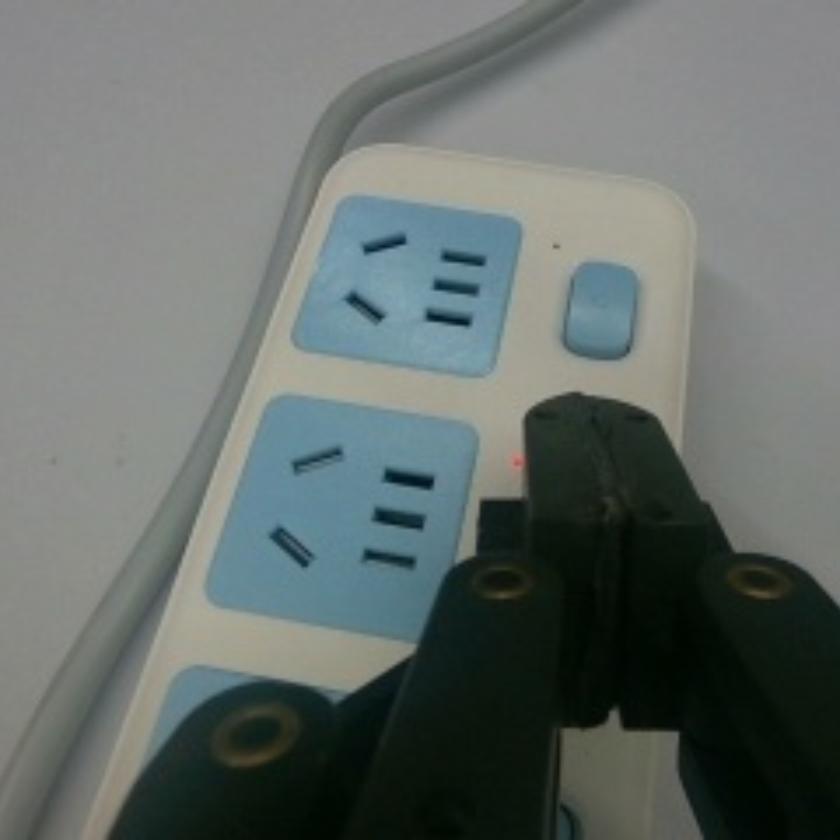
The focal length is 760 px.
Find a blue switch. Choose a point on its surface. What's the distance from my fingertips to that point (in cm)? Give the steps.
Where the fingertips would meet: at (576, 463), depth: about 11.2 cm
Blue switch: at (603, 288), depth: about 12.8 cm
Forward = object depth - fingertip depth = 12.8 - 11.2 = 1.6 cm
Right of the fingertips: about 0.6 cm
Down from the fingertips: about -2.8 cm
Distance = sqrt(forward^2 + right^2 + down^2) = sqrt(1.6^2 + 0.6^2 + (-2.8)^2) = 3.3 cm
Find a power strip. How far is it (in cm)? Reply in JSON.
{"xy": [488, 288], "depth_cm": 12.8}
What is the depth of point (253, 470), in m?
0.113
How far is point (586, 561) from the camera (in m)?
0.075
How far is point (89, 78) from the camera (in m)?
0.191
